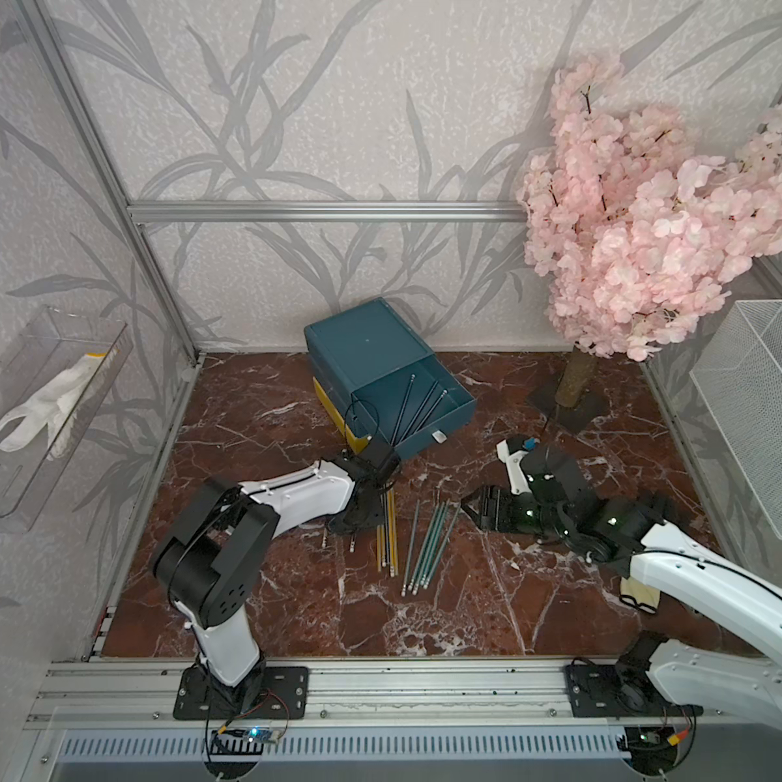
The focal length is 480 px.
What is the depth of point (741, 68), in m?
0.789
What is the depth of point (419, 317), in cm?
120.6
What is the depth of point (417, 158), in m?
0.906
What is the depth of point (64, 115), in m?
0.801
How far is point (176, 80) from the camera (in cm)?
79.9
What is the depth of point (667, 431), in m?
1.091
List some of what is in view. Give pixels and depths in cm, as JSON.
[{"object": "teal pull-out drawer", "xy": [410, 406], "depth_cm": 92.5}, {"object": "pink artificial blossom tree", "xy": [637, 231], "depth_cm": 62.2}, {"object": "white work glove", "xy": [56, 406], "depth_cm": 64.8}, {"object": "teal drawer cabinet", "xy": [352, 348], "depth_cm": 93.5}]
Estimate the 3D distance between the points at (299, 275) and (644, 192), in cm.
73.3
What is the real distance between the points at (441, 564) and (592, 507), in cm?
36.6
